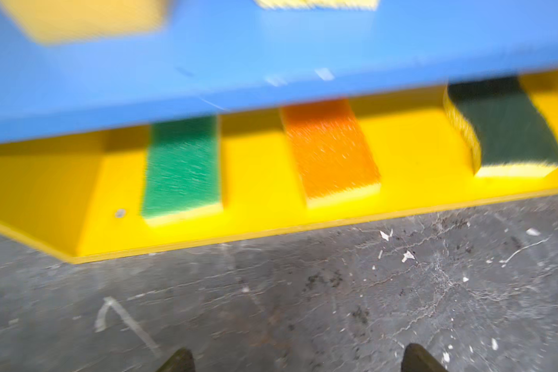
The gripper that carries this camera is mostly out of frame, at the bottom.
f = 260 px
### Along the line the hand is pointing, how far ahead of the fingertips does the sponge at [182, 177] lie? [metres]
Still 0.161 m.

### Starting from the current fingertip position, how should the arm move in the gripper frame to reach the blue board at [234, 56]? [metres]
Shift 0.028 m to the left, 0.095 m up and 0.079 m forward.

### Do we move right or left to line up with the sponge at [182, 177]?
Left, as far as I can tell.

